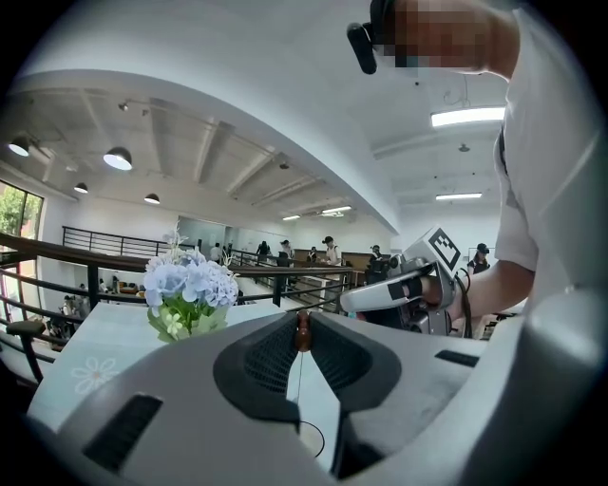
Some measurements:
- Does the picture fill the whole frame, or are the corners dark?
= The corners are dark, because the wide fisheye view fades to black around the edges.
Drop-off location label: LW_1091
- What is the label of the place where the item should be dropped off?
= The drop-off location label is LW_1091.
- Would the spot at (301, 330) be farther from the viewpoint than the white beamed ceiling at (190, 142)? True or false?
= False
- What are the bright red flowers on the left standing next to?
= The flowers on the left are pale blue rather than red, and they stand near a dark railing.
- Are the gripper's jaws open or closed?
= The jaws look nearly closed, with their tips together around a small reddish-brown thing.
